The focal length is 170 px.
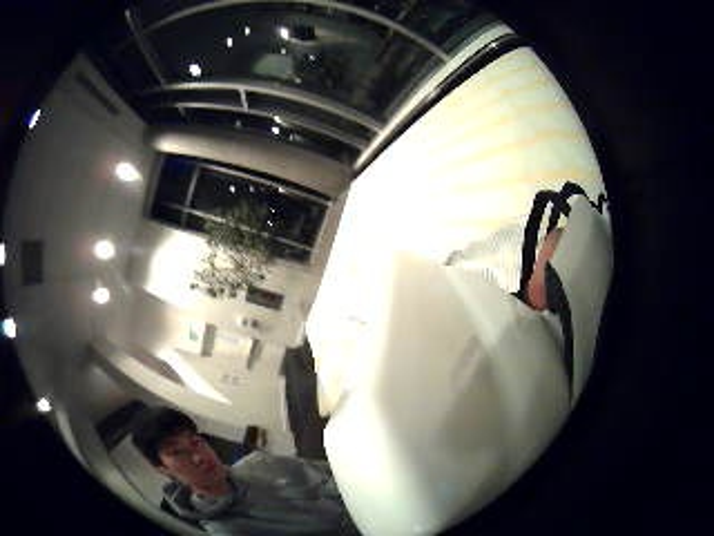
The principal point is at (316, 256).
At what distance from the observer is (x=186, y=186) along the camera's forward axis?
3018 millimetres

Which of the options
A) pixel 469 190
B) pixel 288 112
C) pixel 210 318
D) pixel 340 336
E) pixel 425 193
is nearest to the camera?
pixel 469 190

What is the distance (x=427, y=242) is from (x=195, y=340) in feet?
13.895

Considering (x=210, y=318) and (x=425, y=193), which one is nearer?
(x=425, y=193)

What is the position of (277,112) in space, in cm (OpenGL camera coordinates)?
(-51.6, 191.4, -183.7)

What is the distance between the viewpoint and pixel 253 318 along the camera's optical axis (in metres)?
3.003

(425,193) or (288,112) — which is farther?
(288,112)

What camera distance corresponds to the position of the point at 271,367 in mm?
3338

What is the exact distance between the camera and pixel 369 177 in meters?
0.749

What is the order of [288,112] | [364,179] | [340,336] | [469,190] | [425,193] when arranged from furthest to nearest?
[288,112]
[364,179]
[340,336]
[425,193]
[469,190]

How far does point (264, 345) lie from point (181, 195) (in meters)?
3.710

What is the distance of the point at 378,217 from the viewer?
1.800 ft

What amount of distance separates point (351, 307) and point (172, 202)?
13.915ft

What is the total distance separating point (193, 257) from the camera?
2788mm

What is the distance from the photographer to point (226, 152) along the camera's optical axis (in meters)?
2.093

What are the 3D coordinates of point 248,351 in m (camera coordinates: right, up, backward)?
(-1.423, -2.017, -3.182)

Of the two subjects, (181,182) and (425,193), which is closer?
(425,193)

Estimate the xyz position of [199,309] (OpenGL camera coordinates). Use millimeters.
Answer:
(-2228, -1020, -2806)

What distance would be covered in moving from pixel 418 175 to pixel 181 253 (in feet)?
12.068

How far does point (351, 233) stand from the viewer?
0.754 m

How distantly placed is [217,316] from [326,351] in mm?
3099

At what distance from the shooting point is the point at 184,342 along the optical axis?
9.411 feet

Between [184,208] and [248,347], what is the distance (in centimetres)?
318.5
